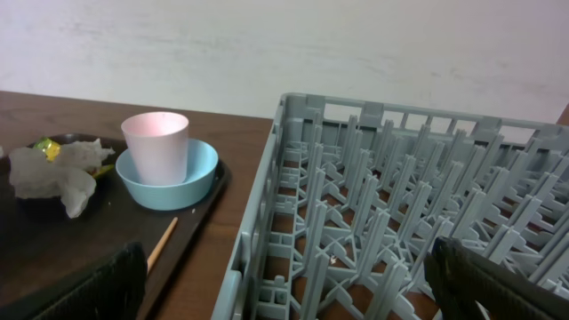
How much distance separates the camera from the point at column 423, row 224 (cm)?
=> 34.6cm.
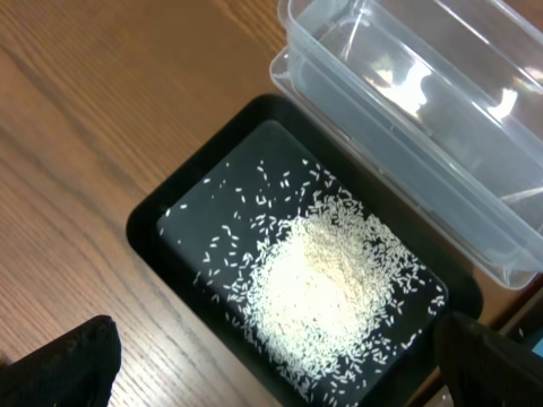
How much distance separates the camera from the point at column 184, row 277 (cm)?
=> 33.6cm.
